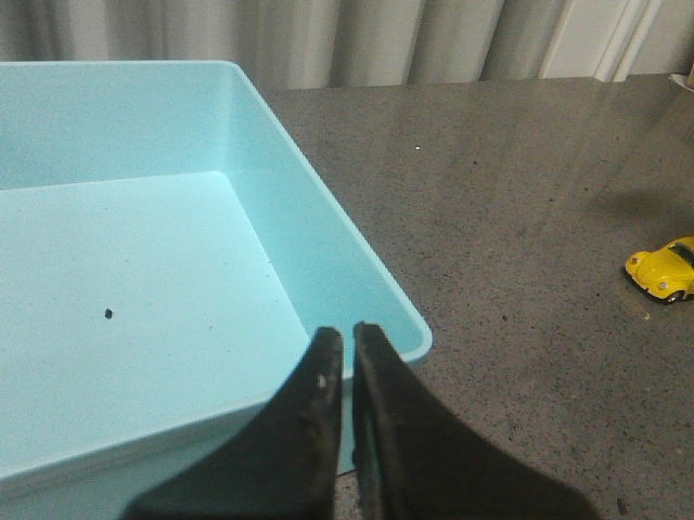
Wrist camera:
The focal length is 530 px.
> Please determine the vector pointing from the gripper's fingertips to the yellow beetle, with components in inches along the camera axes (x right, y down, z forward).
(10.4, -0.2, 13.0)
